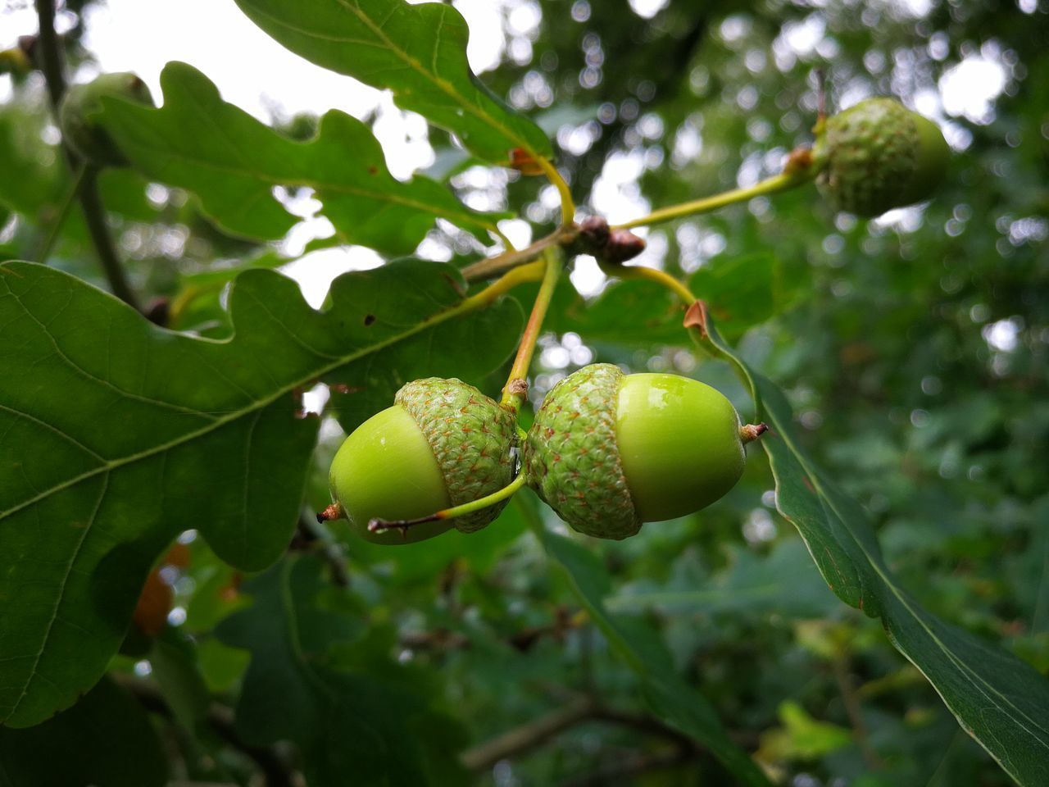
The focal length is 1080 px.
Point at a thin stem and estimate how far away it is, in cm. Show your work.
Pixel: (724, 199)
Opposite edges: (615, 229), (814, 172)
Apparent span = √((814 − 615)² + (229 − 172)²) = 207 px
True span ≈ 2.8 cm
Depth = focal length × true span ÷ apparent span = 1080 × 2.8 ÷ 207 = 14.6 cm
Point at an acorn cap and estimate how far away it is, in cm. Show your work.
Pixel: (583, 453)
Opposite edges: (573, 374), (594, 535)
Apparent span = √((594 − 573)² + (535 − 374)²) = 162 px
True span ≈ 1.7 cm
Depth = focal length × true span ÷ apparent span = 1080 × 1.7 ÷ 162 = 11.3 cm
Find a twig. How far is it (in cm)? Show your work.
Pixel: (518, 255)
Opposite edges: (464, 277), (577, 229)
Apparent span = √((577 − 464)² + (277 − 229)²) = 123 px
True span ≈ 1.6 cm
Depth = focal length × true span ÷ apparent span = 1080 × 1.6 ÷ 123 = 14.0 cm
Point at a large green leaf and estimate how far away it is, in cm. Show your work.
Pixel: (272, 161)
Opposite edges: (98, 113), (486, 233)
Apparent span = √((486 − 98)² + (233 − 113)²) = 406 px
True span ≈ 5.6 cm
Depth = focal length × true span ÷ apparent span = 1080 × 5.6 ÷ 406 = 14.9 cm
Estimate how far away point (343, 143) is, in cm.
14.6
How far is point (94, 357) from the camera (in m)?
0.119
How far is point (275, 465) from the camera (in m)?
0.132
